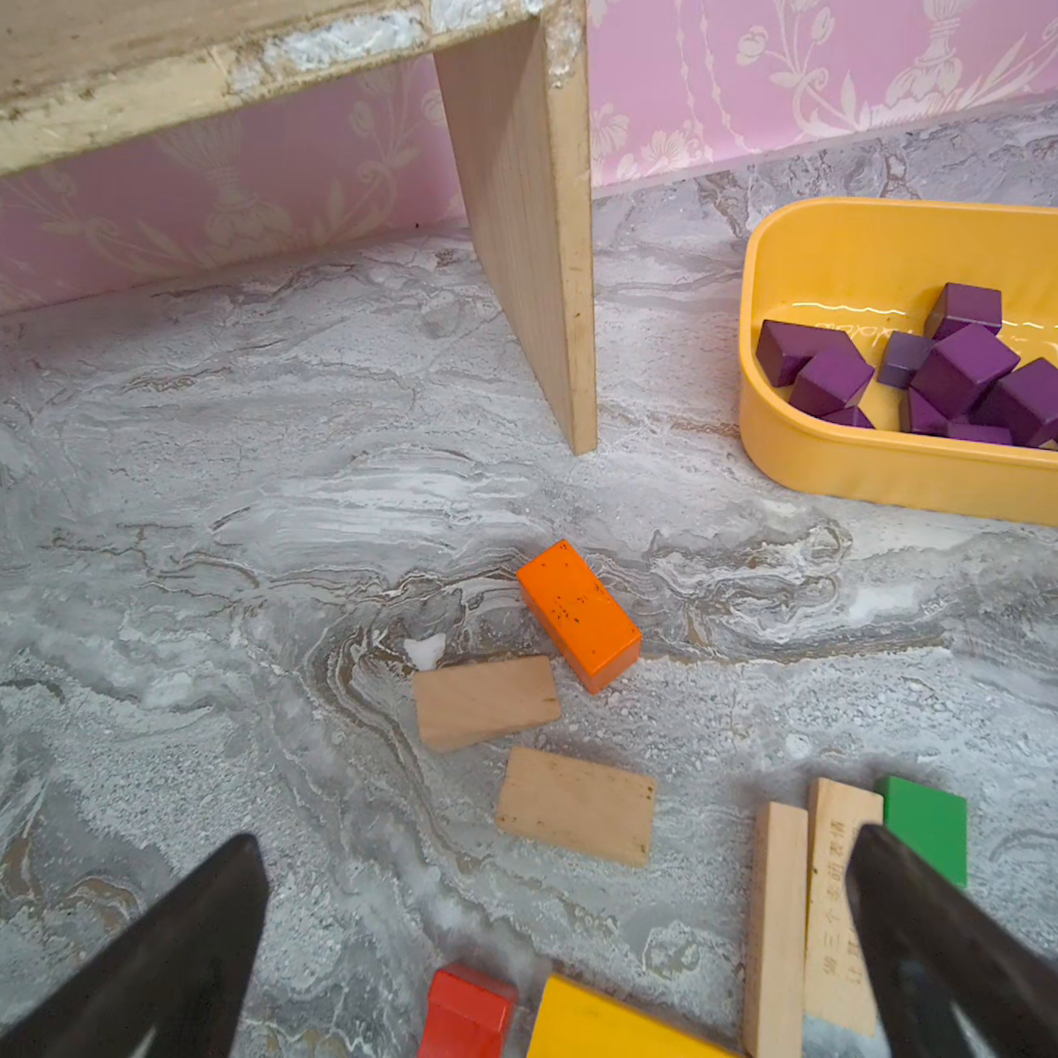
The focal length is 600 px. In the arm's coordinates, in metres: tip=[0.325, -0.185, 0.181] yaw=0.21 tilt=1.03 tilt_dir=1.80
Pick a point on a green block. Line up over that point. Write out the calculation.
Green block: pixel (926, 828)
Going straight down, the gripper lands at: (577, 893)
Error right in the image ≈ 0.135 m
Error up in the image ≈ 0.018 m
Image right, in the arm's axes = (cos(yaw), sin(yaw)) = (cos(0.21), sin(0.21)) = (0.978, 0.208)
Image up, in the arm's axes = (-sin(yaw), cos(yaw)) = (-0.208, 0.978)
Move = error right · image right + error up · image up = 0.135 · (0.978, 0.208) + 0.018 · (-0.208, 0.978) = (0.128, 0.046) m
New position = tip + move = (0.325, -0.185) + (0.128, 0.046) = (0.453, -0.139) m
Distance to move = √(0.128² + 0.046²) = 0.136 m
Already lined up (within 0.02 m)? 0.136 ≥ 0.02, so no
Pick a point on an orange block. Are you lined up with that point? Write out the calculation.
Orange block: pixel (577, 614)
Going straight down, the gripper lands at: (577, 893)
Error right in the image ≈ 0.002 m
Error up in the image ≈ 0.100 m
Image right, in the arm's axes = (cos(yaw), sin(yaw)) = (cos(0.21), sin(0.21)) = (0.978, 0.208)
Image up, in the arm's axes = (-sin(yaw), cos(yaw)) = (-0.208, 0.978)
Move = error right · image right + error up · image up = 0.002 · (0.978, 0.208) + 0.100 · (-0.208, 0.978) = (-0.019, 0.098) m
New position = tip + move = (0.325, -0.185) + (-0.019, 0.098) = (0.306, -0.087) m
Distance to move = √((-0.019)² + 0.098²) = 0.100 m
Lined up (within 0.02 m)? 0.100 ≥ 0.02, so no
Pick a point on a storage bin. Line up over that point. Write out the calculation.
Storage bin: pixel (957, 486)
Going straight down, the gripper lands at: (577, 893)
Error right in the image ≈ 0.180 m
Error up in the image ≈ 0.151 m
Image right, in the arm's axes = (cos(yaw), sin(yaw)) = (cos(0.21), sin(0.21)) = (0.978, 0.208)
Image up, in the arm's axes = (-sin(yaw), cos(yaw)) = (-0.208, 0.978)
Move = error right · image right + error up · image up = 0.180 · (0.978, 0.208) + 0.151 · (-0.208, 0.978) = (0.145, 0.185) m
New position = tip + move = (0.325, -0.185) + (0.145, 0.185) = (0.470, 0.000) m
Distance to move = √(0.145² + 0.185²) = 0.235 m
Already lined up (within 0.02 m)? 0.235 ≥ 0.02, so no
